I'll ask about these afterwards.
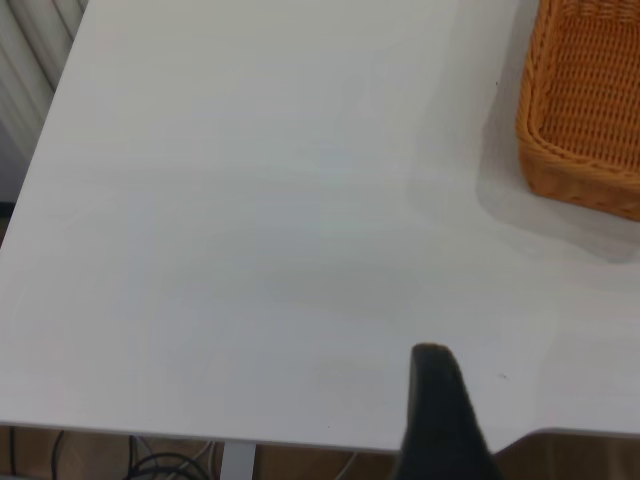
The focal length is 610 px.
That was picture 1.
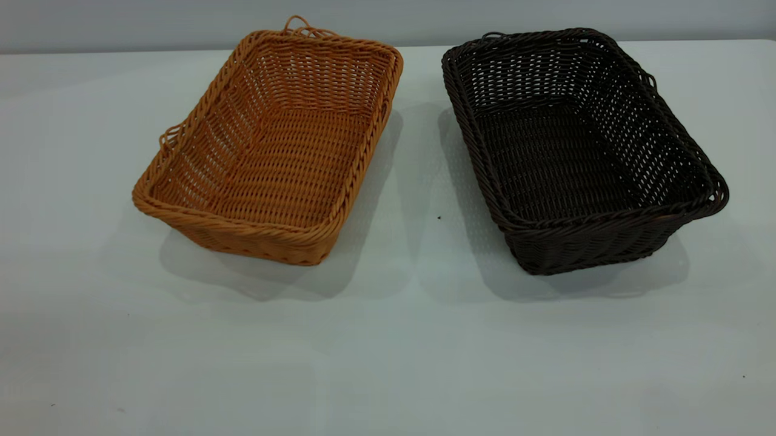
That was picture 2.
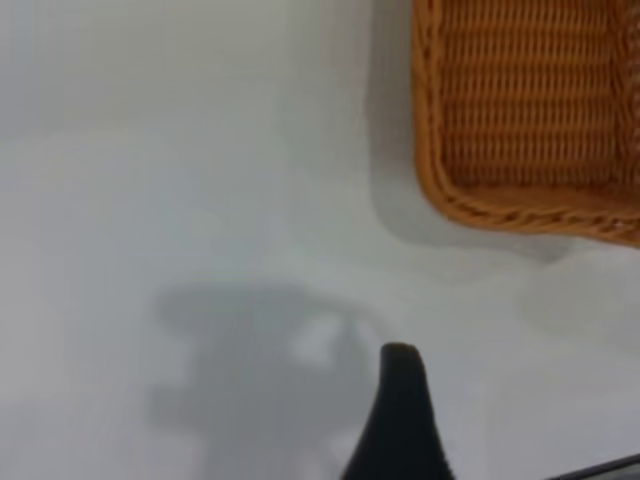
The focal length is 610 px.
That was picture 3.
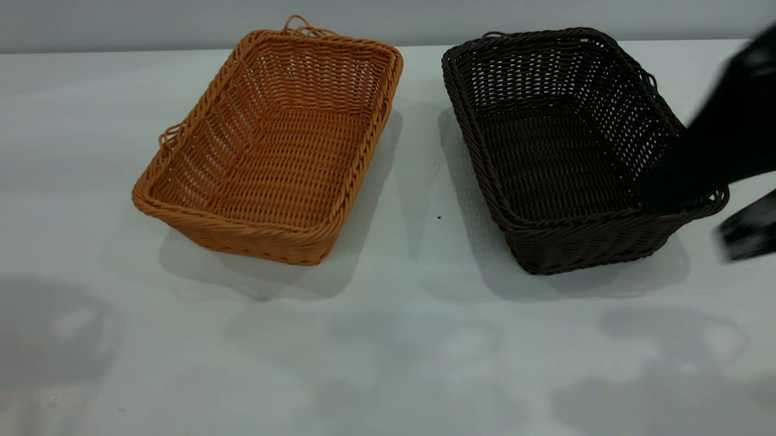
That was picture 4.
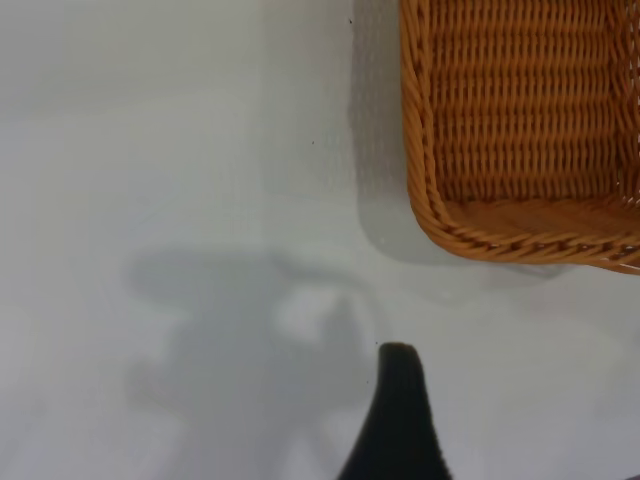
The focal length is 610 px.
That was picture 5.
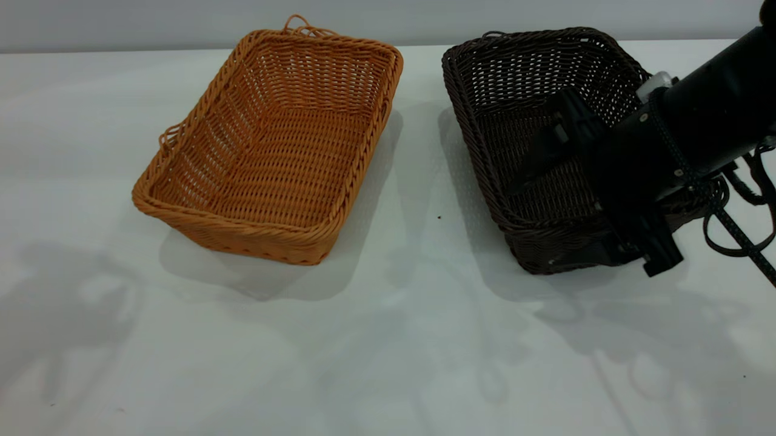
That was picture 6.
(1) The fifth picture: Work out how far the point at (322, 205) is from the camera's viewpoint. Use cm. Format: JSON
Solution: {"estimate_cm": 39.0}
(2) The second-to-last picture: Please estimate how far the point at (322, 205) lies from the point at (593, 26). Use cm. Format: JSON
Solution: {"estimate_cm": 21.0}
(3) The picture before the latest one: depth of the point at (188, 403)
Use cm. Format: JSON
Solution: {"estimate_cm": 37.3}
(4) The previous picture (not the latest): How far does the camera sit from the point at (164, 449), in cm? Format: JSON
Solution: {"estimate_cm": 37.0}
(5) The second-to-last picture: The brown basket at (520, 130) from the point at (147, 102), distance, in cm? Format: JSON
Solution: {"estimate_cm": 23.5}
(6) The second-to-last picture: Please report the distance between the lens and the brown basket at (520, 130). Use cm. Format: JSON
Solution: {"estimate_cm": 39.1}
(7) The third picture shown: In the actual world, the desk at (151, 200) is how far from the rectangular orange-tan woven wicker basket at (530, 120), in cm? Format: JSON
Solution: {"estimate_cm": 26.2}
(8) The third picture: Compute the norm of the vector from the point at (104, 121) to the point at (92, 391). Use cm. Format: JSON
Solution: {"estimate_cm": 17.8}
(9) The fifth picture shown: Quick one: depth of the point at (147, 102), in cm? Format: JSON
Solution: {"estimate_cm": 38.2}
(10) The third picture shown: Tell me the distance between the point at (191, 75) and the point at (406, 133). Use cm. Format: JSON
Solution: {"estimate_cm": 15.4}
